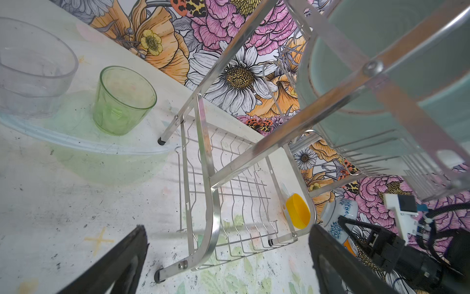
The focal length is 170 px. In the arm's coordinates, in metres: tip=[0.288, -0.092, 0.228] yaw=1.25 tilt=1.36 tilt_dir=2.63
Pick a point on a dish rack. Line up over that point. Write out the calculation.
Dish rack: pixel (224, 173)
Where the gripper would land: (108, 290)
Error right in the image ≈ 0.030 m
Error up in the image ≈ 0.078 m
Image right, in the arm's axes = (cos(yaw), sin(yaw)) = (cos(1.25), sin(1.25)) = (0.315, 0.949)
Image up, in the arm's axes = (-sin(yaw), cos(yaw)) = (-0.949, 0.315)
Move = error right × image right + error up × image up = 0.030 × (0.315, 0.949) + 0.078 × (-0.949, 0.315) = (-0.065, 0.053) m
New position = tip + move = (0.288, -0.092) + (-0.065, 0.053) = (0.223, -0.039) m
Length of the move = √((-0.065)² + 0.053²) = 0.084 m
Already lined up (within 0.02 m)? 0.084 ≥ 0.02, so no
